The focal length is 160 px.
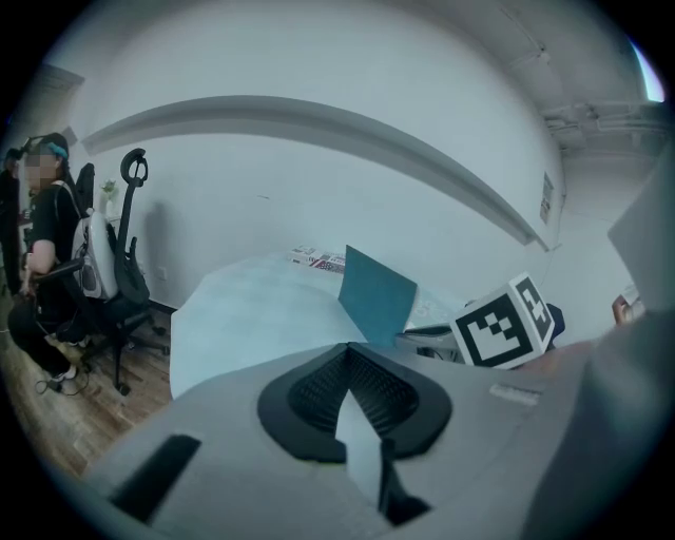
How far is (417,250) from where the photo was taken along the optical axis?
40.19 inches

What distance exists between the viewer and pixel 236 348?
0.20 meters

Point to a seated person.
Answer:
(45, 265)

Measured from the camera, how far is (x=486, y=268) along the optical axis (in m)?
1.19

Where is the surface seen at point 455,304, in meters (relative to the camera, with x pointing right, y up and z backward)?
(0.495, -0.155, -0.590)

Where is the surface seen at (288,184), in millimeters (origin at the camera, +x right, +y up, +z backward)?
(-287, 471, -803)

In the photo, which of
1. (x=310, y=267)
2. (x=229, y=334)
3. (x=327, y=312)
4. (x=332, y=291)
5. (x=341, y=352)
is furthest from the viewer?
(x=310, y=267)

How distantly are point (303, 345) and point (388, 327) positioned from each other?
0.15 m

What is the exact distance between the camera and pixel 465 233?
1.04 metres

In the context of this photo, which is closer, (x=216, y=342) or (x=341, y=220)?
(x=216, y=342)

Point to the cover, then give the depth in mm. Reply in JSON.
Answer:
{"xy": [377, 296], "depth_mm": 282}

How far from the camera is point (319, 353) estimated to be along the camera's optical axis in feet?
0.31

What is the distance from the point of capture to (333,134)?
2.460ft

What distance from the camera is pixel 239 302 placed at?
305 millimetres

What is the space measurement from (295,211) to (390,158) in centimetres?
65.5

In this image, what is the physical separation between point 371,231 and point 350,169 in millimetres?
387

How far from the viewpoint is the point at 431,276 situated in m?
1.10

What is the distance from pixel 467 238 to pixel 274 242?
1411mm

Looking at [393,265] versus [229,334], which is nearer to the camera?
[229,334]
